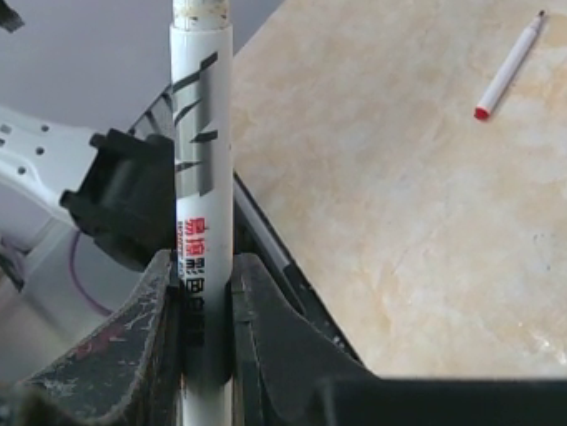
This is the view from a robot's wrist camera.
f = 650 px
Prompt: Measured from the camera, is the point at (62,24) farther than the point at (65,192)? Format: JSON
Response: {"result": true}

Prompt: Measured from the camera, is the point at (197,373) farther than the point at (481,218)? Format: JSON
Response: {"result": false}

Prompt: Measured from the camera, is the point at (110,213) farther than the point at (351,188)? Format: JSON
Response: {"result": false}

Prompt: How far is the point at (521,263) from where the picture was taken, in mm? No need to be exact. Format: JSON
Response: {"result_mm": 380}

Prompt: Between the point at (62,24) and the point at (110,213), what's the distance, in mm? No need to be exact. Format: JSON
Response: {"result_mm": 350}

